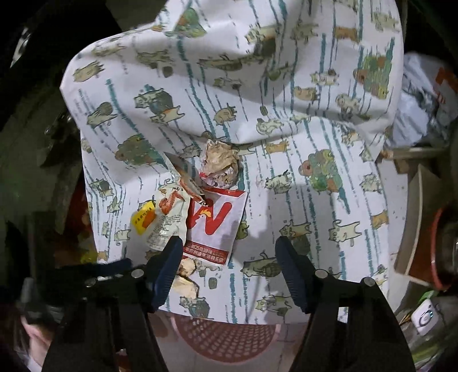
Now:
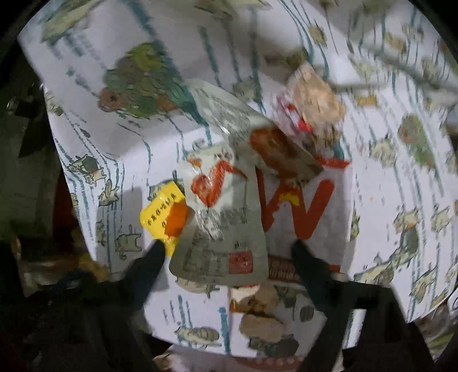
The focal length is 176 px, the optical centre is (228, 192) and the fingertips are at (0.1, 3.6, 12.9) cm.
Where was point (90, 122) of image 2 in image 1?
[109, 163]
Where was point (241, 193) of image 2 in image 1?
[179, 207]
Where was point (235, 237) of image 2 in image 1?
[173, 229]
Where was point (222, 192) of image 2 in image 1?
[172, 207]
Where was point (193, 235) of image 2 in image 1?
[155, 227]
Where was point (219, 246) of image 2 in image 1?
[166, 233]
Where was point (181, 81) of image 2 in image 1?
[154, 149]
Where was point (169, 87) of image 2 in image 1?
[148, 152]
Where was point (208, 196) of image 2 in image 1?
[165, 209]
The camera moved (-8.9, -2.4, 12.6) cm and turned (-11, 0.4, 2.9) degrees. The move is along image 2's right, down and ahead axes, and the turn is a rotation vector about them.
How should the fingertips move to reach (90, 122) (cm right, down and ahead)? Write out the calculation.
Same point in image 1: (109, 163)
Lens distortion: too large to triangulate
Estimated depth ≈ 11.1 cm
Right of the camera ≈ -12.3 cm
Down from the camera ≈ -6.3 cm
Offset = (right, down, depth) − fingertips = (-12.3, -6.3, 11.1) − (0.1, 3.6, 12.9) = (-12.4, -9.9, -1.8) cm
Is that point where the fingertips would close? no
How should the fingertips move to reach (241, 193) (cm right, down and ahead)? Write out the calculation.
Same point in image 1: (179, 207)
Lens distortion: small
Without the rotation = (179, 207) rotated by (11, -0.4, -2.9) degrees = (178, 176)
Disparity in x = 178 − 241 = -63 px
Pixels from centre = 178 − 228 = -50 px
Depth = (focal length × move right − pixels from centre × move ahead) / disparity = (176 × (-8.9) − (-50) × 12.6) / (-63) = (-1566.4 − (-630)) / (-63) = -936.4 / (-63) = 14.9 cm
Right of the camera = (x − centre x) × depth / focal length = (241 − 228) × 14.9 / 176 = 1.1 cm
Down from the camera = (y − centre y) × depth / focal length = (193 − 192) × 14.9 / 176 = 0.1 cm
Offset = (right, down, depth) − fingertips = (1.1, 0.1, 14.9) − (0.1, 3.6, 12.9) = (1.0, -3.5, 2.0) cm
Is that point where the fingertips would close? no
